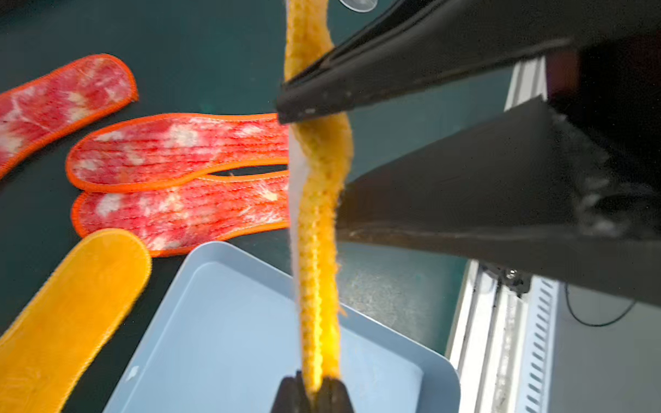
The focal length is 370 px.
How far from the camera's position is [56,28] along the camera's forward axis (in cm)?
33.3

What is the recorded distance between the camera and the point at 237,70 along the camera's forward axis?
396 millimetres

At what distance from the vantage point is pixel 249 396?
307 mm

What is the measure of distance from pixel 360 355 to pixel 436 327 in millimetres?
98

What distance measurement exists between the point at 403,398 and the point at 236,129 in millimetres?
296

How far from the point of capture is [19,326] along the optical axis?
0.853 feet

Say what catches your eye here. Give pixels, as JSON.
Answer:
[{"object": "yellow insole", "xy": [316, 150]}]

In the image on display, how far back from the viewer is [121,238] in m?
0.294

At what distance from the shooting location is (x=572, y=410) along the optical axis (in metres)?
0.437

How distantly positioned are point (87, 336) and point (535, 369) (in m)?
0.453

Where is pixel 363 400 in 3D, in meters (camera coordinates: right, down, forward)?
(0.030, 0.166, 0.344)

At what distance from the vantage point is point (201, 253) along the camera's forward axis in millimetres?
304

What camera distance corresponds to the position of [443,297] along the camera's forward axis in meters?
0.415

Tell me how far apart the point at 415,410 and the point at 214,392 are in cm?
19.1

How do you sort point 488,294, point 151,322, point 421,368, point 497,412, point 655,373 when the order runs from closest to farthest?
1. point 151,322
2. point 421,368
3. point 497,412
4. point 488,294
5. point 655,373

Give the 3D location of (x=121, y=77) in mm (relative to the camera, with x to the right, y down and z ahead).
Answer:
(-199, -115, 336)

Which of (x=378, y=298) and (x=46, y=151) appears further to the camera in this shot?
(x=378, y=298)

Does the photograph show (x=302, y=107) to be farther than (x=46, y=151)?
No
